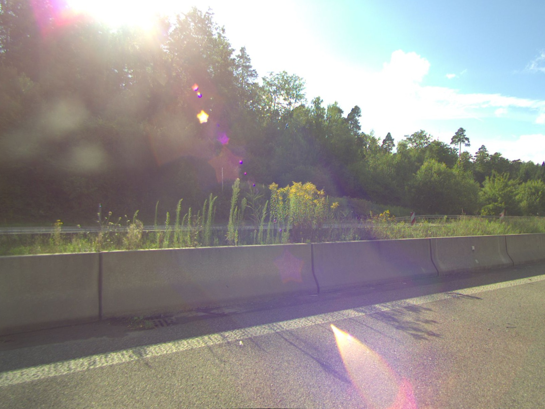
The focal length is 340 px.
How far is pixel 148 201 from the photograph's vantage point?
25.5 metres

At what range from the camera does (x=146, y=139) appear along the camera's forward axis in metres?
26.6

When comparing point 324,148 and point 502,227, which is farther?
point 324,148

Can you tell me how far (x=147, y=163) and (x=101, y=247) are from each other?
930 inches

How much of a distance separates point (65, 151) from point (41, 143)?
165 centimetres

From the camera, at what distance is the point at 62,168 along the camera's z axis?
23337mm

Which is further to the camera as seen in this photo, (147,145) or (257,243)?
(147,145)

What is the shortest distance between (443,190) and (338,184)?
71.4ft

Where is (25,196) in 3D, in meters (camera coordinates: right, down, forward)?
(-16.39, -0.53, 21.99)

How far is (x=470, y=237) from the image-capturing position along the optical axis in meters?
8.95

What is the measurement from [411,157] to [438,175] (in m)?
38.2

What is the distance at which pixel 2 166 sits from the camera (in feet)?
69.9

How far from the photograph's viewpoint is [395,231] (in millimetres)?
8065

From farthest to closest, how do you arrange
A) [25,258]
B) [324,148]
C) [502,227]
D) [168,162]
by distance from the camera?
[324,148] → [168,162] → [502,227] → [25,258]

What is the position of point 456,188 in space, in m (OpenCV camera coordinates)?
(23.43, -1.91, 42.96)

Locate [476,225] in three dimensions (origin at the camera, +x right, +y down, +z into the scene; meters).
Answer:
(5.96, 0.58, 9.88)

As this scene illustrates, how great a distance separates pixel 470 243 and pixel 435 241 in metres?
1.52

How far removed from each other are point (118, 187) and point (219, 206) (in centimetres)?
795

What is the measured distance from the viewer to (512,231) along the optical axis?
33.3ft

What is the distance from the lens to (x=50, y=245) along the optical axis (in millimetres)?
4859

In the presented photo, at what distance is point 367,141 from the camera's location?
64644mm

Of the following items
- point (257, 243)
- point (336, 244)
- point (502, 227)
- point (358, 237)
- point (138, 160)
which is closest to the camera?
point (257, 243)

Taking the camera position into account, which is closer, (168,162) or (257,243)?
(257,243)
